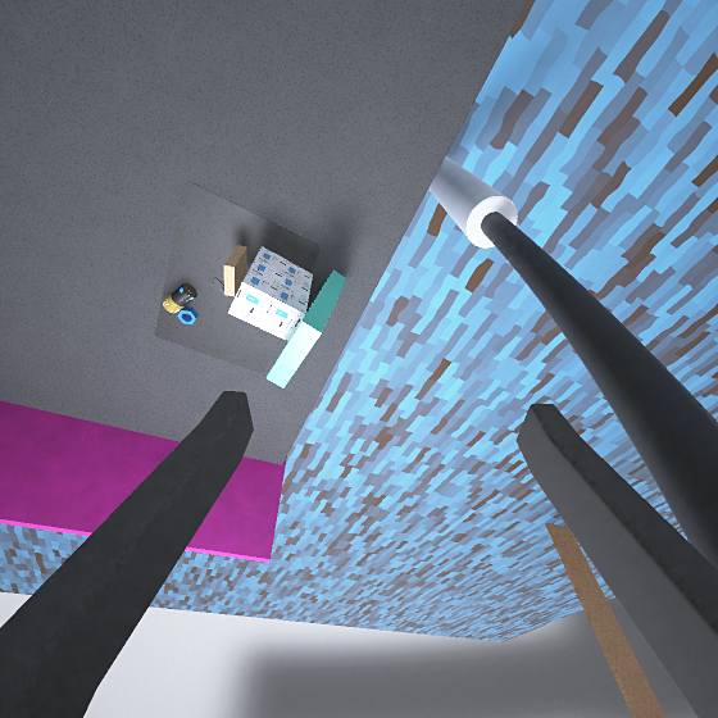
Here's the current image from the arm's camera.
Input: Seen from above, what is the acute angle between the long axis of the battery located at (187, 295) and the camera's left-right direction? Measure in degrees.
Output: 35
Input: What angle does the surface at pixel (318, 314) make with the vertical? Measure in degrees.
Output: 0
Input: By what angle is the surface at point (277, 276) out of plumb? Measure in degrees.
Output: 0
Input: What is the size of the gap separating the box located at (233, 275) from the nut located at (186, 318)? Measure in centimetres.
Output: 13.3
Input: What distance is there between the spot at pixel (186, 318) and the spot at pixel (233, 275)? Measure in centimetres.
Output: 22.2
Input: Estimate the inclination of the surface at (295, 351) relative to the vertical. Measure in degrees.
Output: 79
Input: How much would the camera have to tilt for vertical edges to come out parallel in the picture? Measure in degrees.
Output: 52
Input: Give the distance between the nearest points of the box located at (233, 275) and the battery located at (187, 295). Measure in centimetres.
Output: 9.6
